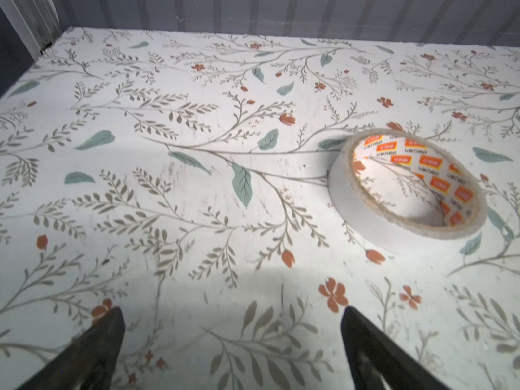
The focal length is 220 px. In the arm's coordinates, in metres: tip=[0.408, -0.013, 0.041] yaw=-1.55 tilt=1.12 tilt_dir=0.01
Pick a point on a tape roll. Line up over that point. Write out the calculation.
Tape roll: at (399, 234)
Spot straight below the gripper: (229, 332)
Error right in the image ≈ 0.100 m
Error up in the image ≈ 0.044 m
Image right, in the arm's axes = (cos(yaw), sin(yaw)) = (cos(-1.55), sin(-1.55)) = (0.021, -1.000)
Image up, in the arm's axes = (-sin(yaw), cos(yaw)) = (1.000, 0.021)
Move = error right * image right + error up * image up = 0.100 * (0.021, -1.000) + 0.044 * (1.000, 0.021) = (0.046, -0.099) m
New position = tip + move = (0.408, -0.013) + (0.046, -0.099) = (0.454, -0.112) m
Length of the move = sqrt(0.046^2 + (-0.099)^2) = 0.109 m
Lined up before the move (within 0.02 m)? 0.109 >= 0.02, so no
